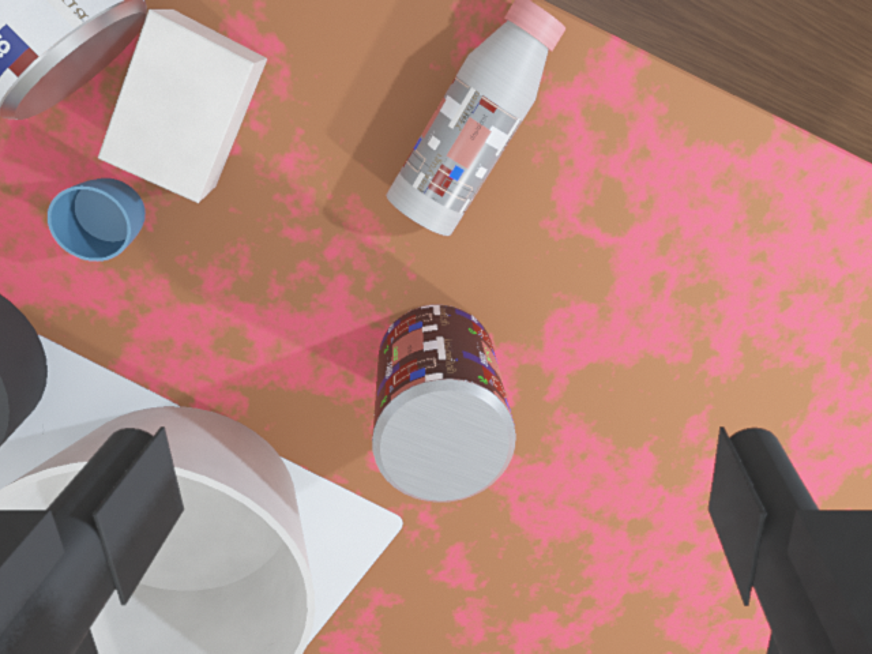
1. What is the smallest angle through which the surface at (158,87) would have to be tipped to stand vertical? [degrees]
90°
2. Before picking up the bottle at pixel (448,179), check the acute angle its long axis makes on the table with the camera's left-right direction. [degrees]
59°
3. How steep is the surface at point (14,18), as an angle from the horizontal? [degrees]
11°
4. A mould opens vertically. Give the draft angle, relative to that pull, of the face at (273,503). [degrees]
13°
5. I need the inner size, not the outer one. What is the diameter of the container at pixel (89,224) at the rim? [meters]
0.04 m
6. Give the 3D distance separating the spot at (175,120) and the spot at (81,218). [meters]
0.10 m
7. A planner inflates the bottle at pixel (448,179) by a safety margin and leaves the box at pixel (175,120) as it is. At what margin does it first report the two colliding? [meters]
0.09 m
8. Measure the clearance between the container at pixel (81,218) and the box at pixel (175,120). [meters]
0.02 m
